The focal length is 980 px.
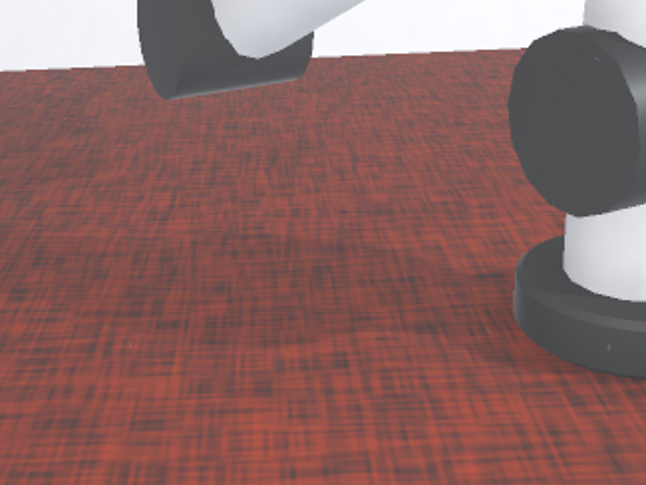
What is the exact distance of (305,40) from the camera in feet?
2.485

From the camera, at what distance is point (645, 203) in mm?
538

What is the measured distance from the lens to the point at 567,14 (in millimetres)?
2754

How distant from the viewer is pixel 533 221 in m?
0.766

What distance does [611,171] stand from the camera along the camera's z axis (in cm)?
51.6

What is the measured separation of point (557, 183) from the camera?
555 mm

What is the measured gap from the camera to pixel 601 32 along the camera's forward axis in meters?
0.514

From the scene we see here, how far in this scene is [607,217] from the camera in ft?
1.820

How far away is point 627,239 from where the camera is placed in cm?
55.2
